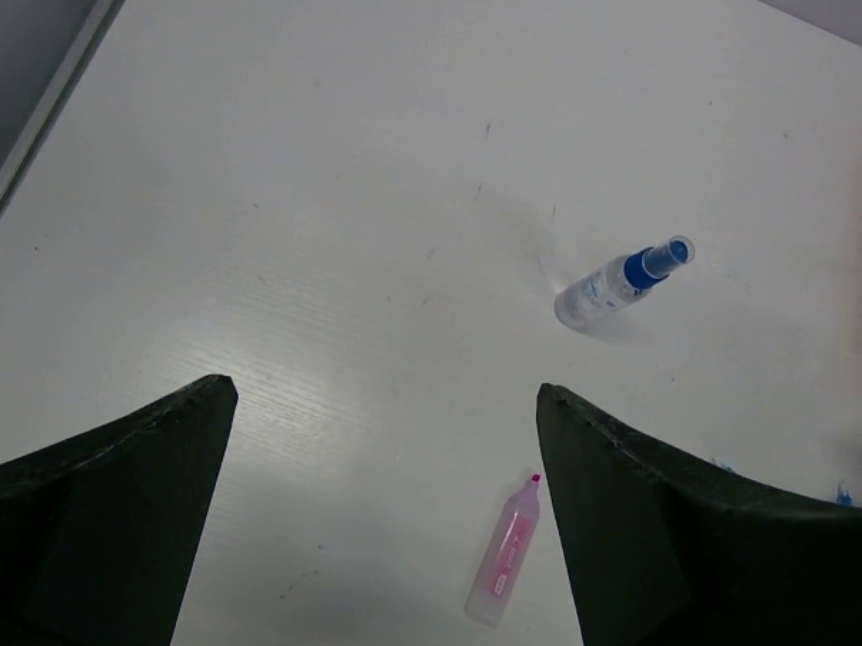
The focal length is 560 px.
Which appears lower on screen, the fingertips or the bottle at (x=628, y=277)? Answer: The fingertips
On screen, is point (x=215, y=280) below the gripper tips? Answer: No
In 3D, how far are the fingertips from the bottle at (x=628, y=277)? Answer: About 9.7in
